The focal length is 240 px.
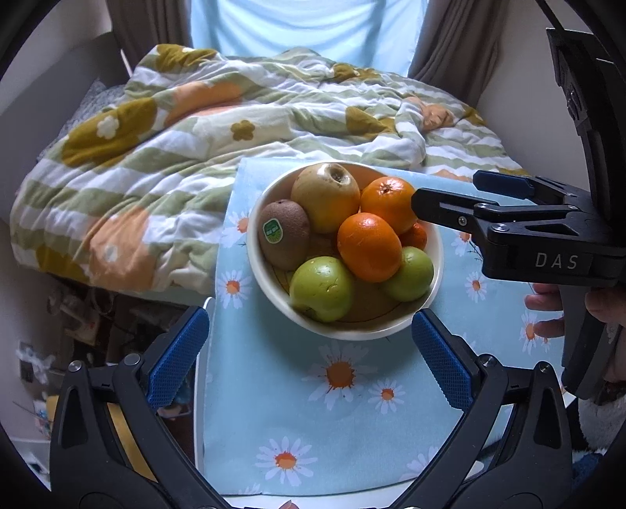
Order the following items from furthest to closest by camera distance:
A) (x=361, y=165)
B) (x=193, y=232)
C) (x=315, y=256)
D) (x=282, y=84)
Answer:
(x=282, y=84) > (x=193, y=232) > (x=361, y=165) > (x=315, y=256)

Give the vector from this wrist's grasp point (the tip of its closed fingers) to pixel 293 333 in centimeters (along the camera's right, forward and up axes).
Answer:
(-1.6, 7.8, -5.1)

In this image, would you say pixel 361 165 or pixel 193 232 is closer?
pixel 361 165

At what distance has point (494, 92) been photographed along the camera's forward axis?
2.809 feet

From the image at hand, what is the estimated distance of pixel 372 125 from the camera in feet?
2.10

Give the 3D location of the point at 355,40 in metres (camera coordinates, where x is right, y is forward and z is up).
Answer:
(0.251, 1.019, 1.142)

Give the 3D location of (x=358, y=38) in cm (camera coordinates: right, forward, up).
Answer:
(27.0, 101.3, 115.0)

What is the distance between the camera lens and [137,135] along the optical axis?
52.6 cm

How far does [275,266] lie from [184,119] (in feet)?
2.02

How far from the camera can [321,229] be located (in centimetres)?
23.1

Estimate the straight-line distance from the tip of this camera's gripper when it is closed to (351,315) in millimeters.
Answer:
96

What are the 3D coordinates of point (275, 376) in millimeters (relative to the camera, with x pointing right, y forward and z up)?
(-32, 186, -121)

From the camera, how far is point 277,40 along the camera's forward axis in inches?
39.71

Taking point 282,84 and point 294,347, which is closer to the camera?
point 294,347

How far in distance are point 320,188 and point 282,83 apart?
2.362 feet

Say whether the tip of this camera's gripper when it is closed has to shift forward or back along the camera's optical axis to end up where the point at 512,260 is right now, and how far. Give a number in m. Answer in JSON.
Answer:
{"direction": "back", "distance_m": 0.061}

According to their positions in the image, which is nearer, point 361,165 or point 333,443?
point 333,443

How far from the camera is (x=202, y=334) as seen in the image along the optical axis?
10.0 cm

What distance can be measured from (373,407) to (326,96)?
0.79 m

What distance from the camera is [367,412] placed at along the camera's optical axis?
0.17m

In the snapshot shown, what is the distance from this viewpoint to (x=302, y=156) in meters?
0.56

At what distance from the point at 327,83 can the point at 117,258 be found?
970mm

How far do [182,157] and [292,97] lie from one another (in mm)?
407

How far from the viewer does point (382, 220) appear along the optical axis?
0.19 m

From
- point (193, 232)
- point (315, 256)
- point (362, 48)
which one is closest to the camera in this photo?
point (315, 256)

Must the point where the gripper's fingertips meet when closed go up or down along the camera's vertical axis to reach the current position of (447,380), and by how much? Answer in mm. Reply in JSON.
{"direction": "down", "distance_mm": 21}

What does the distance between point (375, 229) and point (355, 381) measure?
138 mm
